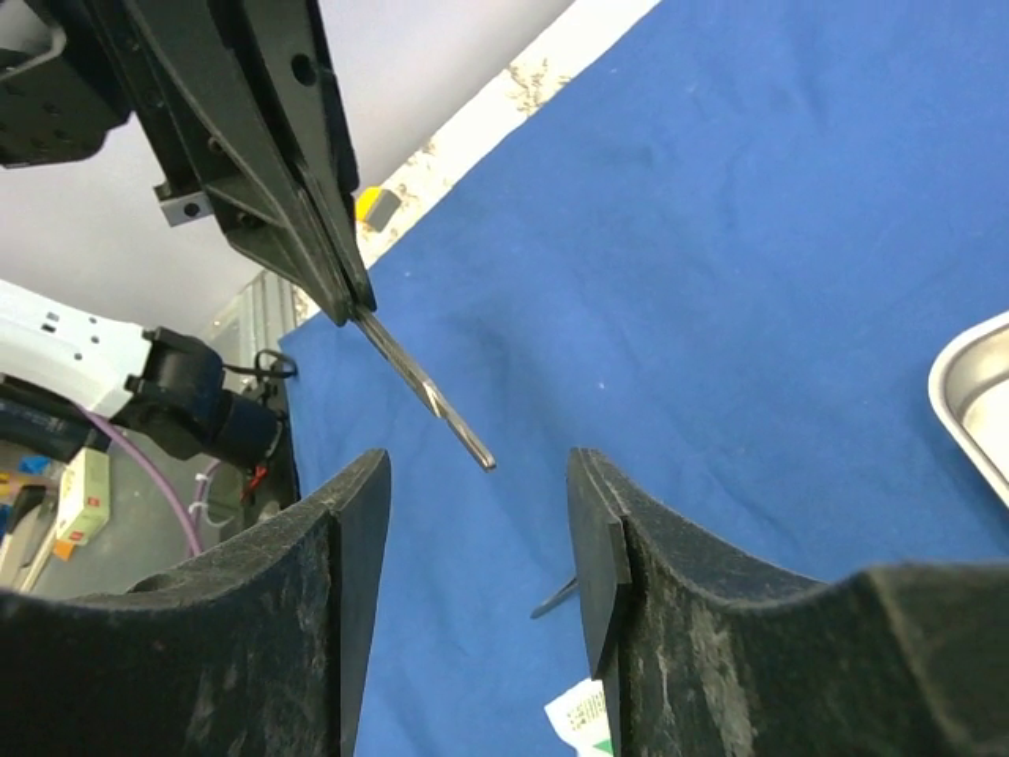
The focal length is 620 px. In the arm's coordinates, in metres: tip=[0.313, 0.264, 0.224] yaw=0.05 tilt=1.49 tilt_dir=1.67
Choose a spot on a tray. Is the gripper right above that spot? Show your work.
Tray: at (968, 379)
Where the gripper would land: (733, 618)
Offset right in the picture ≈ 0.123 m
Offset up in the picture ≈ 0.074 m
Picture right, in the arm's axes = (cos(yaw), sin(yaw)) = (cos(0.05), sin(0.05)) = (0.999, 0.050)
Picture up, in the arm's axes = (-sin(yaw), cos(yaw)) = (-0.050, 0.999)
Move = offset right * picture right + offset up * picture up = 0.123 * (0.999, 0.050) + 0.074 * (-0.050, 0.999) = (0.119, 0.080) m
Target = tip + move = (0.313, 0.264) + (0.119, 0.080) = (0.432, 0.344) m
Distance to move = sqrt(0.119^2 + 0.080^2) = 0.143 m
Lined up (within 0.02 m)? 0.143 >= 0.02, so no
